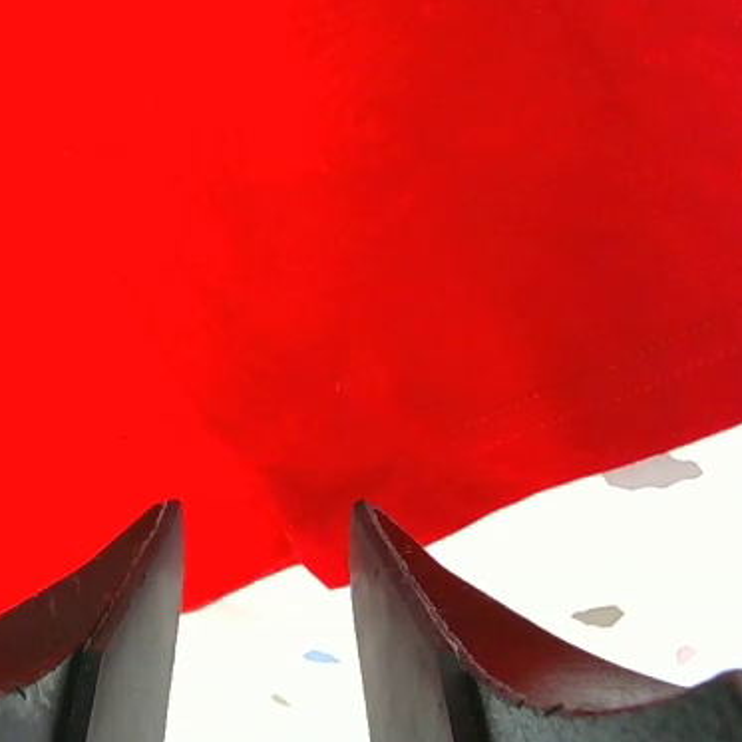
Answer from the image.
How far left or right of the fingertips is the red cloth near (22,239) (centimeters)?
5.2 to the left

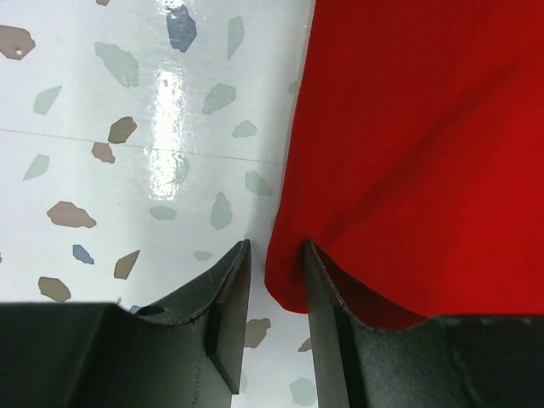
How far left or right of the fingertips is the red cloth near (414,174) (centimeters)?
5.8 to the right

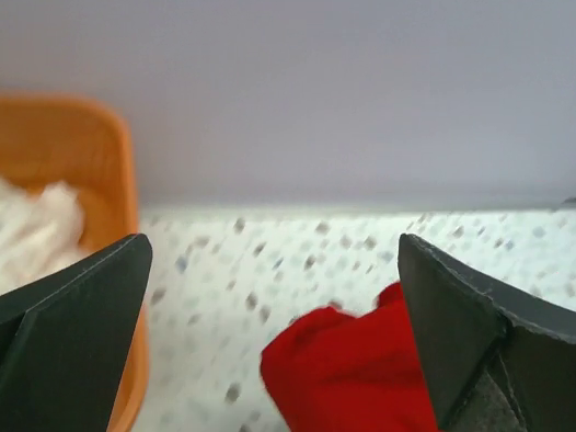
How far left or right of the fingertips is the cloth near (6,239) (centimeters)?
29.1 to the left

